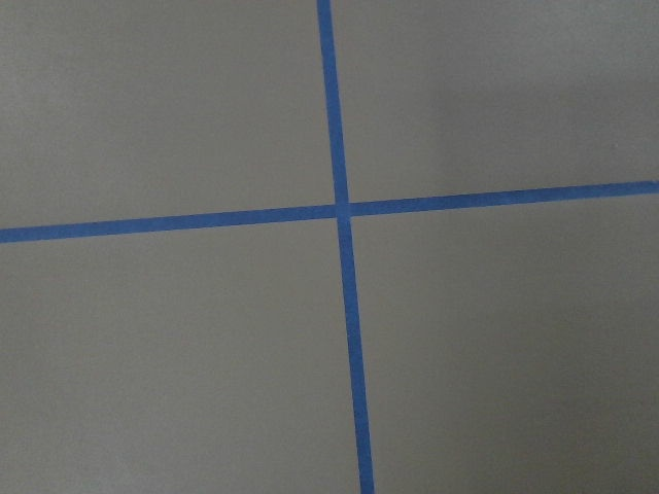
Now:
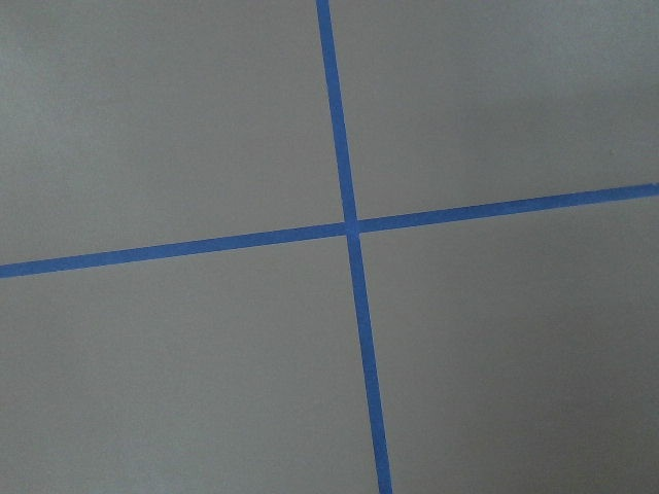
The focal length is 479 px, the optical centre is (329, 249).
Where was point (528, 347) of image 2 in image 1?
[519, 343]
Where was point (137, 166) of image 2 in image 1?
[113, 131]
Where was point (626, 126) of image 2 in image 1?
[629, 119]
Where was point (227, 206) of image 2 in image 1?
[210, 180]
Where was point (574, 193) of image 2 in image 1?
[573, 187]
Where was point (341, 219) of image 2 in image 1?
[332, 201]
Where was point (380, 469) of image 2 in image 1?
[361, 465]
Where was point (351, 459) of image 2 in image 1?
[331, 454]
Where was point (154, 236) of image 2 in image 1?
[129, 209]
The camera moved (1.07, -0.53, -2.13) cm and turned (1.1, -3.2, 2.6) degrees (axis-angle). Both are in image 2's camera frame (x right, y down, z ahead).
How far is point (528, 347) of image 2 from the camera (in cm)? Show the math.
In image 1: (519, 343)
Lens distortion: small
Corrected for the turn = (519, 343) rotated by (-1.1, 3.2, -2.6) degrees = (556, 345)
Parallax in x = 556 - 528 = 28 px
Pixels from centre = 556 - 329 = 227 px
Depth = (focal length × move right - pixels from centre × move ahead) / parallax = (479 × 1.07 - 227 × (-2.13)) / 28 = (512.53 - (-483.51)) / 28 = 996.04 / 28 = 35.6 cm
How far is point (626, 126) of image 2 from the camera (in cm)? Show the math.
In image 1: (629, 119)
Lens distortion: small
Corrected for the turn = (629, 119) rotated by (-1.1, 3.2, -2.6) degrees = (660, 110)
Parallax in x = 660 - 626 = 34 px
Pixels from centre = 660 - 329 = 331 px
Depth = (focal length × move right - pixels from centre × move ahead) / parallax = (479 × 1.07 - 331 × (-2.13)) / 34 = (512.53 - (-705.03)) / 34 = 1217.56 / 34 = 35.8 cm
